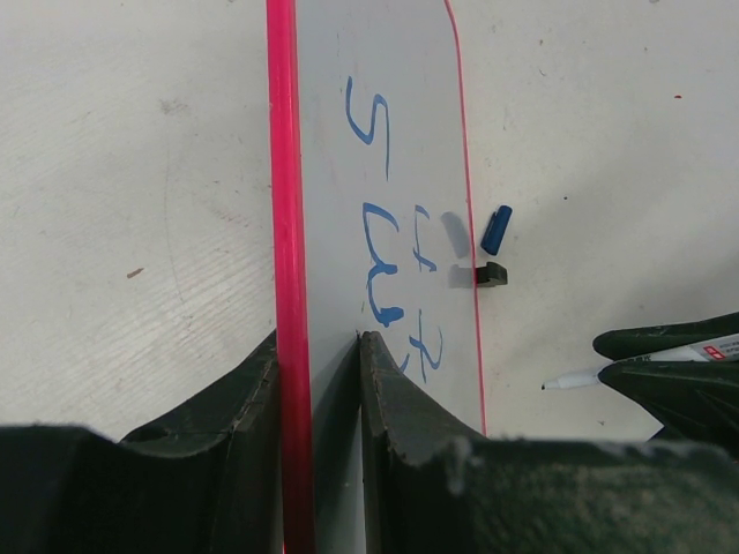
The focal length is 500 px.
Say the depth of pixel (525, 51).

17.8 in

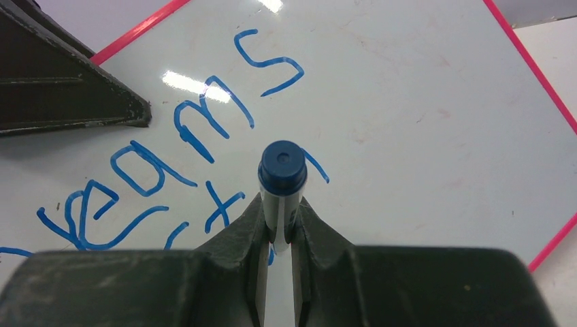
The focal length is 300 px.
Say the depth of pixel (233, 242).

3.3 in

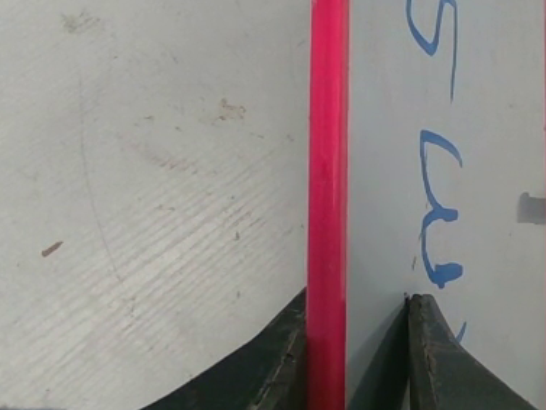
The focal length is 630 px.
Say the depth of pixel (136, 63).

15.2 in

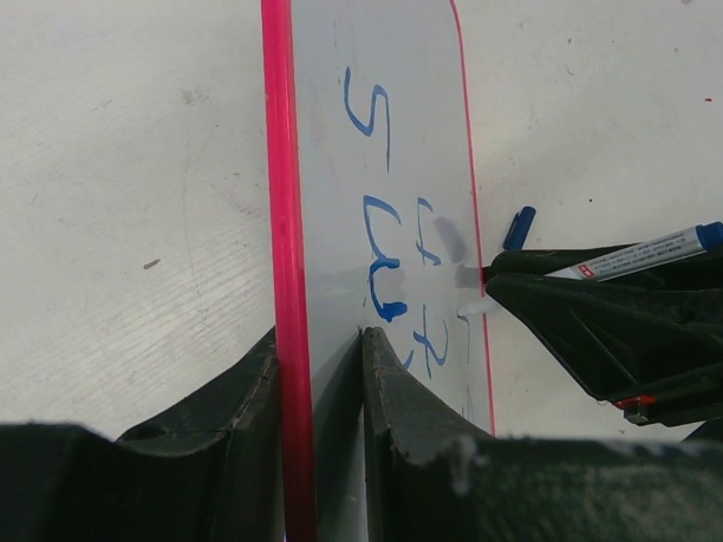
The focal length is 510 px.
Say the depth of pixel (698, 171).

18.3 in

